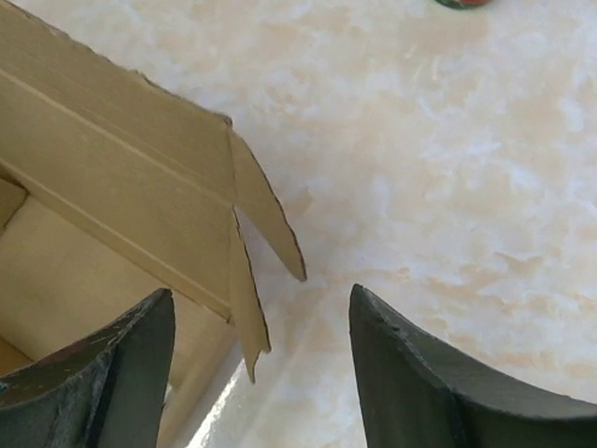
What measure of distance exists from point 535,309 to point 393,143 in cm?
13.3

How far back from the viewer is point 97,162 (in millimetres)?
213

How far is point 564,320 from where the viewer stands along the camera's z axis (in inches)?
11.21

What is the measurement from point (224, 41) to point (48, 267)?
0.20m

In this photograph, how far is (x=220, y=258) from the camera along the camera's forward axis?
22.7 centimetres

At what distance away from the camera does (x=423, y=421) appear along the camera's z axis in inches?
3.16

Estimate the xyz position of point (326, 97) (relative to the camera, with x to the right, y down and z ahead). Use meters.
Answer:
(0.018, -0.086, 0.330)

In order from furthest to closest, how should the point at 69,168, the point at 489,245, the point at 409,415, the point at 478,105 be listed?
the point at 478,105 > the point at 489,245 > the point at 69,168 > the point at 409,415

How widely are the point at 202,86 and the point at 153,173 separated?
163mm

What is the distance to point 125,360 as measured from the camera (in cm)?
9.2

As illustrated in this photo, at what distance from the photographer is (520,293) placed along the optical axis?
0.29 metres

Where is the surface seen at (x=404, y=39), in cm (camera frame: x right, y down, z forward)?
(7.4, -12.9, 34.0)

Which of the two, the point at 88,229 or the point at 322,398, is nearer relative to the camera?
the point at 322,398

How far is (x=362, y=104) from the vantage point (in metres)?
0.33

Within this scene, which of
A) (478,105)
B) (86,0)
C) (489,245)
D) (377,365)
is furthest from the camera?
(86,0)

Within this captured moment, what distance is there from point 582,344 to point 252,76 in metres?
0.27

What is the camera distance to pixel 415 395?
8.5 cm

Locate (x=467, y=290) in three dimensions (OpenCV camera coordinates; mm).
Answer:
(101, 40, 292)

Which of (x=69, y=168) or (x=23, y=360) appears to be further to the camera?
(x=23, y=360)

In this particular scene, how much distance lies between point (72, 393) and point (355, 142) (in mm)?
273

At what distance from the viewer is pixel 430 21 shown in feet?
1.12

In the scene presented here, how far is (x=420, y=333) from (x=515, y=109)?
263 millimetres

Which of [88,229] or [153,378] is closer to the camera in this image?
[153,378]
